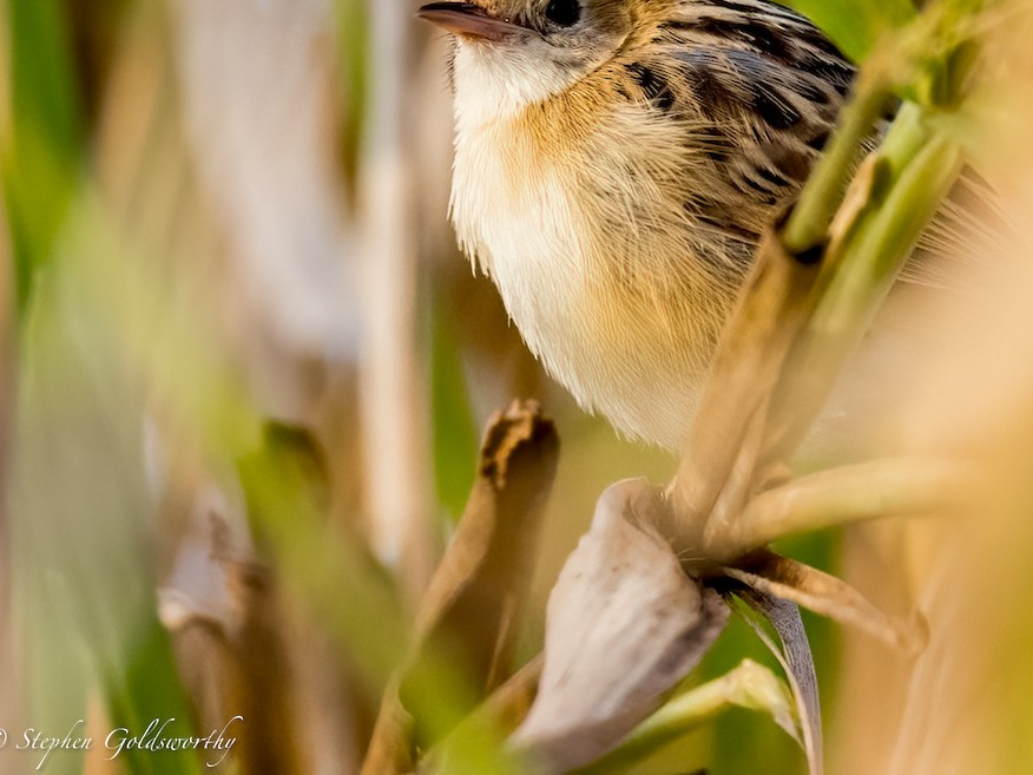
Query: In terms of distance to the camera, which is greater: the bird at pixel <622, 150> or the dried leaf at pixel <829, 599>?
[A] the bird [B] the dried leaf
Result: A
Query: distance from the dried leaf at pixel <829, 599> to the bird at pixel <622, 150>?
[A] 36 millimetres [B] 143 millimetres [C] 57 millimetres [D] 90 millimetres
Result: C
